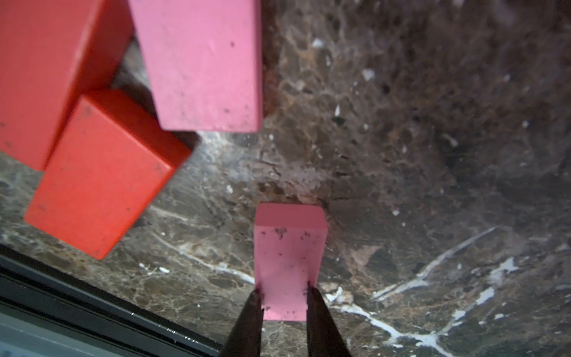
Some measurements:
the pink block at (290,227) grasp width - 29 mm.
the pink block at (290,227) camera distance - 79 mm.
